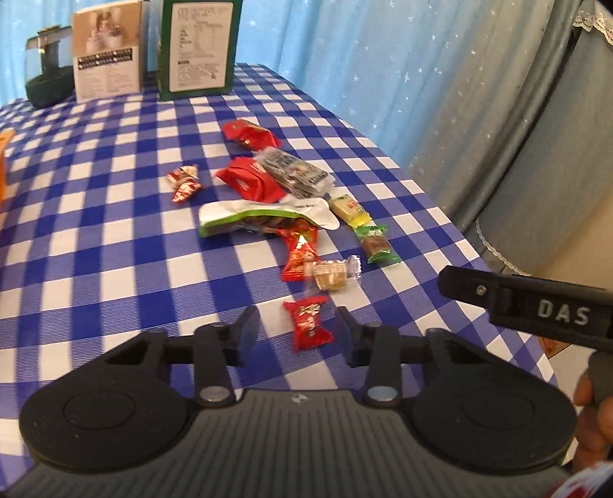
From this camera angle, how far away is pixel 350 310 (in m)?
0.209

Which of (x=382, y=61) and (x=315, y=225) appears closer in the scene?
(x=315, y=225)

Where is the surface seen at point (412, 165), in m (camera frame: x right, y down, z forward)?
(0.471, -0.320, 1.100)

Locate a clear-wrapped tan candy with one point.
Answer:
(333, 274)

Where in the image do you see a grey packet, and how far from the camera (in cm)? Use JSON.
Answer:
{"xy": [295, 172], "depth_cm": 27.9}

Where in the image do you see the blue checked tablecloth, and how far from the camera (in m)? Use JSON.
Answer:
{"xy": [114, 238], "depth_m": 0.207}

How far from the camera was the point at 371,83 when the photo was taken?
746mm

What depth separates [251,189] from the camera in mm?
261

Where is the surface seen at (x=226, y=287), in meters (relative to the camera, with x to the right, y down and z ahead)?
(-0.053, 0.033, 0.202)

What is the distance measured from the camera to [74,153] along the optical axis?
26.5 cm

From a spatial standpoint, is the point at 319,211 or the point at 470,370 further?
the point at 319,211

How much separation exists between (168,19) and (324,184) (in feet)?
1.143

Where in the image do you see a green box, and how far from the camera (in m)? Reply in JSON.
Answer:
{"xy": [199, 46], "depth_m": 0.350}

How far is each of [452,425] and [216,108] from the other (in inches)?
17.52

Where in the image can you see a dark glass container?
(48, 64)

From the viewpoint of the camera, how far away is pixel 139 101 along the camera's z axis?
0.382 meters

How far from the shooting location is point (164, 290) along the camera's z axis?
0.617 feet

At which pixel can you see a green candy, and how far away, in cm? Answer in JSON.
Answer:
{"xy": [377, 243], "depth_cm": 24.4}

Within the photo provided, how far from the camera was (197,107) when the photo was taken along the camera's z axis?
375mm

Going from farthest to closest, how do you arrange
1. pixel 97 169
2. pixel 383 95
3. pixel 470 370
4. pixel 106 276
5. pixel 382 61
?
pixel 383 95, pixel 382 61, pixel 97 169, pixel 106 276, pixel 470 370

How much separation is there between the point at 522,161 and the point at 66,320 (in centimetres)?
127.1

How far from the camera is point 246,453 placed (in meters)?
0.042

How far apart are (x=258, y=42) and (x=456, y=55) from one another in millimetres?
656
